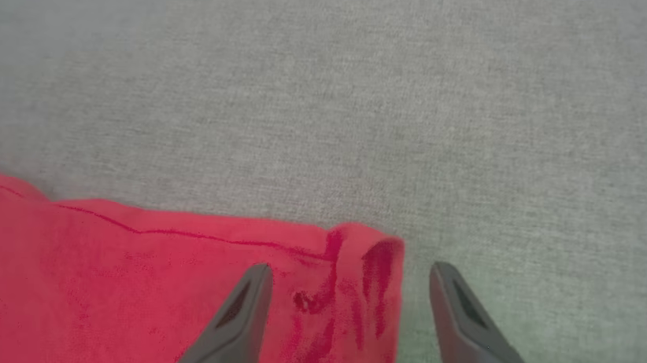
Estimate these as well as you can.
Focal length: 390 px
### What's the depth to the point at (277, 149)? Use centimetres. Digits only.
17.3

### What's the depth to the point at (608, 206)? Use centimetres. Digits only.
14.1

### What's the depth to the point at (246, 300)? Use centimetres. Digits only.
9.0

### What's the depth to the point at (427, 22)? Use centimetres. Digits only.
20.2

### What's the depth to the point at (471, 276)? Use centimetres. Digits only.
13.5

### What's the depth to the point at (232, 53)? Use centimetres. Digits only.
20.8

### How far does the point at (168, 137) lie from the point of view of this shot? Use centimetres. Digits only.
18.4

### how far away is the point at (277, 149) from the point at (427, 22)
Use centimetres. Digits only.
10.5

